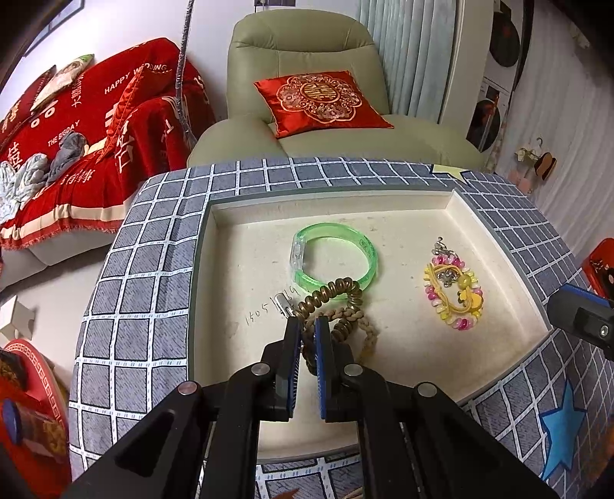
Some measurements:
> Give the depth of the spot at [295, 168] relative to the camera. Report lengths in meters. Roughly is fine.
Maybe 0.32 m.
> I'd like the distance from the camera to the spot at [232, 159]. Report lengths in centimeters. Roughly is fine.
47 cm or so.
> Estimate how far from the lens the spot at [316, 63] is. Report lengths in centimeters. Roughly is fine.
The depth is 79 cm.
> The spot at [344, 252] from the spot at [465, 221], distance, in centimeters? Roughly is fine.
It's about 17 cm.
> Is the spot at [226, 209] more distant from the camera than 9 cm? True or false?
true
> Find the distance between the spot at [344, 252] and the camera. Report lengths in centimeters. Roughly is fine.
Approximately 21 cm.
